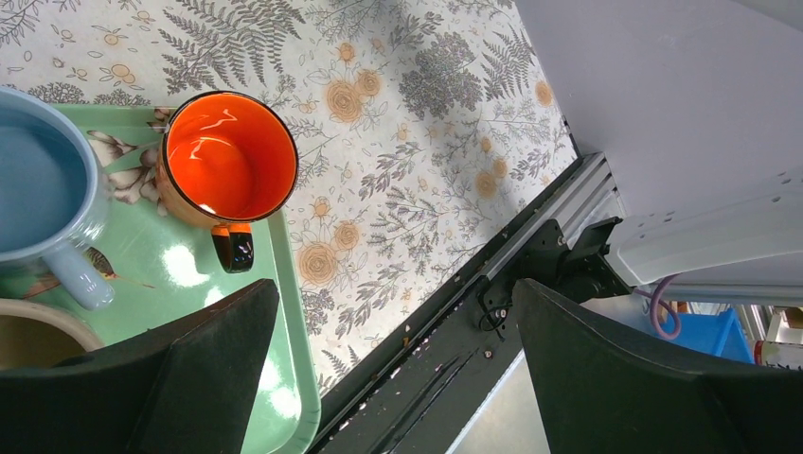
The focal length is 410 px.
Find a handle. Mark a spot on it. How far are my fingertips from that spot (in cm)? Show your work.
Where the fingertips would meet: at (397, 282), depth ≈ 14.9 cm
Handle: at (232, 238), depth ≈ 27.4 cm
Forward = object depth - fingertip depth = 27.4 - 14.9 = 12.5 cm
Right of the fingertips ≈ -11.3 cm
Down from the fingertips ≈ -1.4 cm
Total distance = √(forward² + right² + down²) = √(12.5² + (-11.3)² + (-1.4)²) = 16.9 cm
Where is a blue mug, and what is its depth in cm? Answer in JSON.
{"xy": [54, 194], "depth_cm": 27.3}
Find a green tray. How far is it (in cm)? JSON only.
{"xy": [151, 254], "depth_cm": 30.9}
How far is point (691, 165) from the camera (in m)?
0.650
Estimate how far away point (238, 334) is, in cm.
11.2
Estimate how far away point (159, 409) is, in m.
0.077
